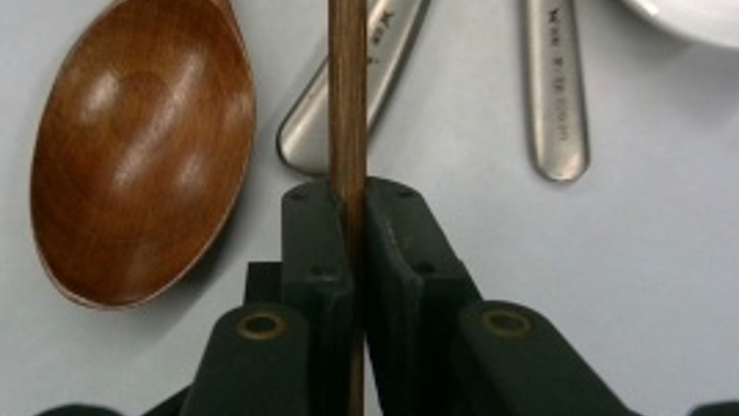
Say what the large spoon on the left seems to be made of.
It seems to be made of polished brown wood.
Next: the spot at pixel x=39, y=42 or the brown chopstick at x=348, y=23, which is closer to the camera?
the brown chopstick at x=348, y=23
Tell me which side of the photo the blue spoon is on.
The spoon is brown, not blue; it's on the left.
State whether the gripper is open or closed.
Closed on a thin brown stick
